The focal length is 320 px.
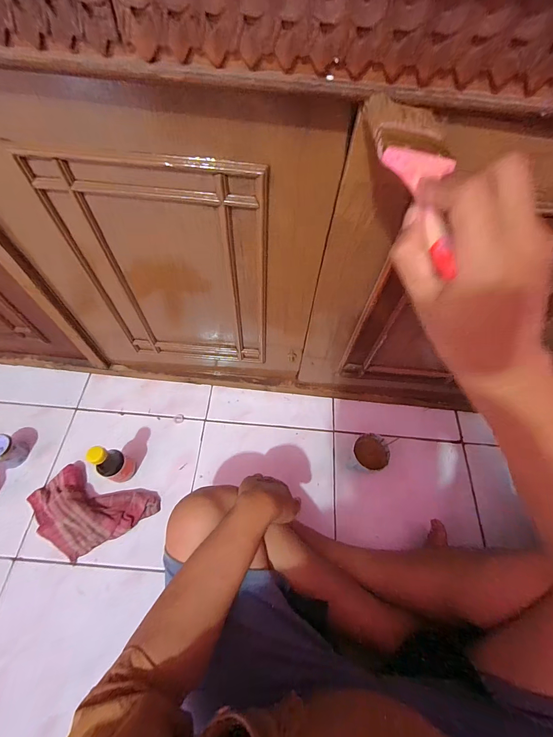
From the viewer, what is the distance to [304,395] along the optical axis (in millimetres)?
802

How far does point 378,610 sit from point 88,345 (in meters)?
0.729

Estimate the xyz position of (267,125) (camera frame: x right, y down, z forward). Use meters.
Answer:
(-0.009, -0.242, 0.322)

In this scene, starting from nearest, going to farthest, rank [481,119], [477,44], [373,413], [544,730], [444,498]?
[477,44] < [481,119] < [544,730] < [444,498] < [373,413]

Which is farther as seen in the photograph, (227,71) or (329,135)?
(329,135)

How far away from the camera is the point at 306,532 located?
567 millimetres

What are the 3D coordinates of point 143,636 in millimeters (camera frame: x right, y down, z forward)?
(-147, 296, 357)

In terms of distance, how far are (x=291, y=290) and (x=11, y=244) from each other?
16.82 inches

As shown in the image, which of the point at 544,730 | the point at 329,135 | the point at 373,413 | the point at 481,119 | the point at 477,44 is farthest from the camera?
the point at 373,413

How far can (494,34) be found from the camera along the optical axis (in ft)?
0.764

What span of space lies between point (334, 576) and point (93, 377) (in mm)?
702

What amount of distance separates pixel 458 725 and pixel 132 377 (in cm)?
83.2

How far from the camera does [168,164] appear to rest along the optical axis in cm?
36.6

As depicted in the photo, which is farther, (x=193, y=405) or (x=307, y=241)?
(x=193, y=405)

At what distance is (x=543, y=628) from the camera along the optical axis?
0.424 m

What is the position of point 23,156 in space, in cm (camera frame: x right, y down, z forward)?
(-28.6, -23.9, 36.6)

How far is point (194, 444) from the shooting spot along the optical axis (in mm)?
740

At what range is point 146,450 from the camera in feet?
2.412

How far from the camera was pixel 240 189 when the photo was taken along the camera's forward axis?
37.9cm

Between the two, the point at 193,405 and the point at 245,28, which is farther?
the point at 193,405

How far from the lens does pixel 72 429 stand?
2.480 ft

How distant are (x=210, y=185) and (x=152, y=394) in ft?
1.804

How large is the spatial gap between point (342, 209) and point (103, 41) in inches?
9.95
